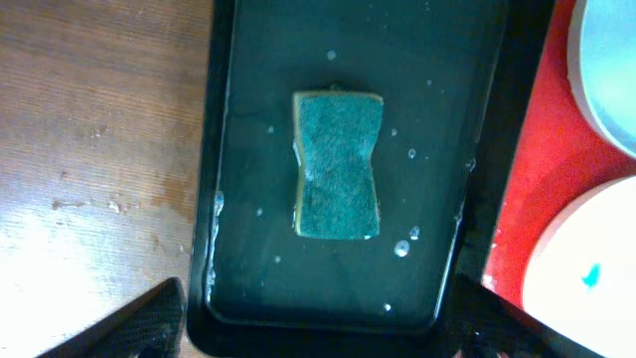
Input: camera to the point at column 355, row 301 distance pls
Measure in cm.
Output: 24.7 cm.
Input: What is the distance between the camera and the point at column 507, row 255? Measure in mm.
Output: 254 mm.
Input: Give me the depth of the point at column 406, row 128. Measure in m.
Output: 0.225 m.
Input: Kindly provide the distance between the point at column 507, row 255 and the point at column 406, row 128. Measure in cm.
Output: 13.2 cm.
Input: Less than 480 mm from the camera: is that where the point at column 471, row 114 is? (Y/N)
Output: Y.
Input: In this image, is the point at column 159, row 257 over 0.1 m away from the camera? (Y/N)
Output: Y.
